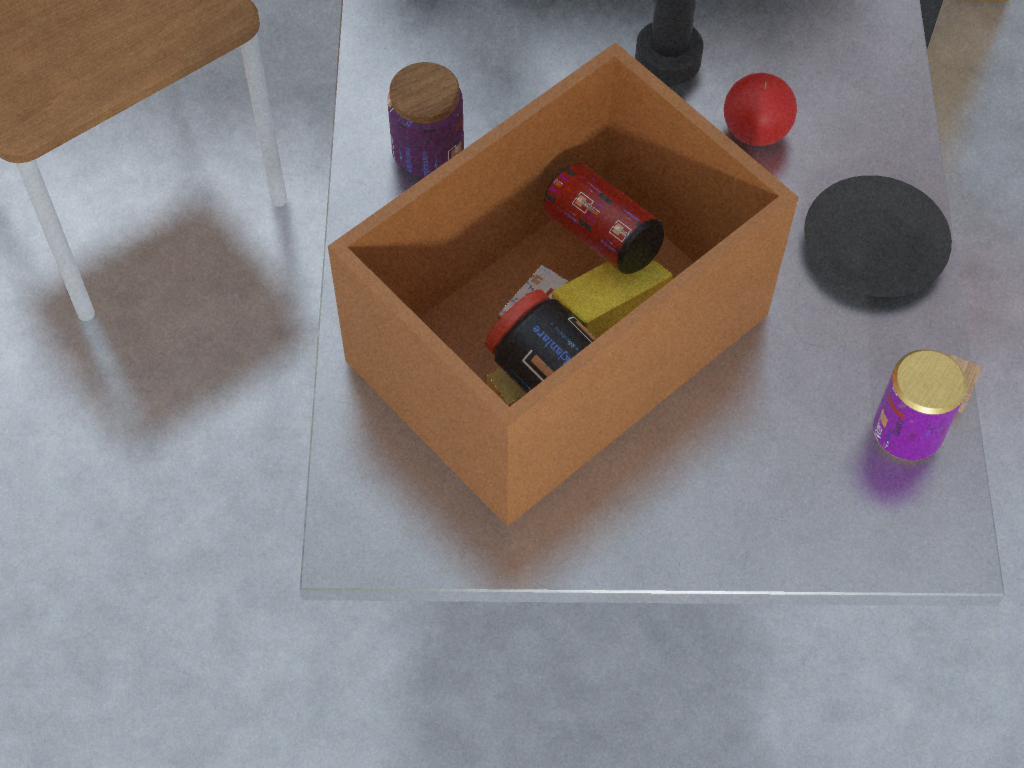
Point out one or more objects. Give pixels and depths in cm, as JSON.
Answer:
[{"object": "plate", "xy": [878, 236], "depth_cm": 192.0}, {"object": "jar", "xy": [425, 117], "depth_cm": 186.4}]

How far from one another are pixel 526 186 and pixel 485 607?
939 mm

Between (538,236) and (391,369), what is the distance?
0.929 ft

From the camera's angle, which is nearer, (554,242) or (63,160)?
(554,242)

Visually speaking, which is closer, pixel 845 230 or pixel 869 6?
pixel 845 230

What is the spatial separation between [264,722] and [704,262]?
1.182 m

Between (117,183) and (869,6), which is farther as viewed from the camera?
(117,183)

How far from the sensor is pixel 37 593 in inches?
102.24

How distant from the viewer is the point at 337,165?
6.457 ft

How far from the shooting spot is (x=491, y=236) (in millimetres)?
1852

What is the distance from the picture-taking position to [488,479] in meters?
1.701

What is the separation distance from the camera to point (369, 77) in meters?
2.031

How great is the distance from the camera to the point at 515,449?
1.612 m

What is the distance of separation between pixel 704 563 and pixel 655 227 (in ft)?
1.132

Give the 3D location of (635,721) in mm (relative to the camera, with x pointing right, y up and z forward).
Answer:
(180, -491, 2506)

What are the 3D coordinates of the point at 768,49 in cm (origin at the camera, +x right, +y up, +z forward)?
(30.6, 39.9, 205.6)

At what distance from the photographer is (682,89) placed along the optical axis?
2025 millimetres

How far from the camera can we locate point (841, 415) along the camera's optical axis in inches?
71.42
